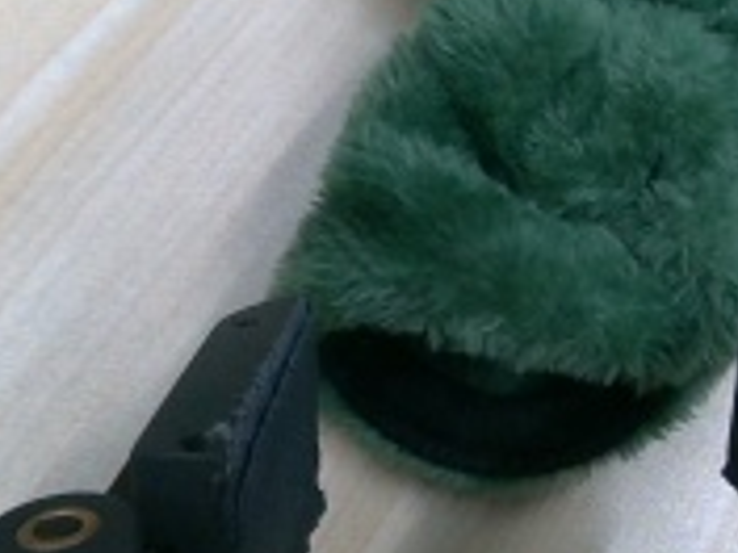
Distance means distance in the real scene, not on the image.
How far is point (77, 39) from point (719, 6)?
98 millimetres

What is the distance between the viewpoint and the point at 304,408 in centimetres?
9.1

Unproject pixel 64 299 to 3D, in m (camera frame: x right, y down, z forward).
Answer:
(-0.043, 0.003, 0.134)

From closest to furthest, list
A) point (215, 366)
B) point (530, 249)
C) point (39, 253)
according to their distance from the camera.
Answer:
point (215, 366), point (530, 249), point (39, 253)

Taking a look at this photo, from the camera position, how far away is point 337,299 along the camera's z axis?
3.97 inches

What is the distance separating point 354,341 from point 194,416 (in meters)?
0.039

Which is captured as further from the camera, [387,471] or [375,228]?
[387,471]

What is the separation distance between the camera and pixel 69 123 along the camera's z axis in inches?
5.69

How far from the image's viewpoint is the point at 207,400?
0.076 meters

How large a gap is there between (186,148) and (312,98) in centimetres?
2.1

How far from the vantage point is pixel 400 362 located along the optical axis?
0.111 metres

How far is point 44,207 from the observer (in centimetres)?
13.9

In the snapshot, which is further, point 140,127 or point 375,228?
point 140,127

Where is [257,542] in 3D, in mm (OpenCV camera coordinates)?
(-9, 22, 75)

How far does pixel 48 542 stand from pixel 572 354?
68 mm

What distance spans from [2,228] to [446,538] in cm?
7.8

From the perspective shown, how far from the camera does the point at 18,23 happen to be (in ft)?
0.495

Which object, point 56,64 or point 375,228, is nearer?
point 375,228

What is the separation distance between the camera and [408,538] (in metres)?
0.124

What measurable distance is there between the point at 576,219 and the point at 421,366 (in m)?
0.027

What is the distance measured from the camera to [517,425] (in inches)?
4.83

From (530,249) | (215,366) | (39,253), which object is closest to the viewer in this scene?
(215,366)

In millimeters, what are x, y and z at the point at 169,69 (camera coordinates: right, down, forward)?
(-31, -33, 149)
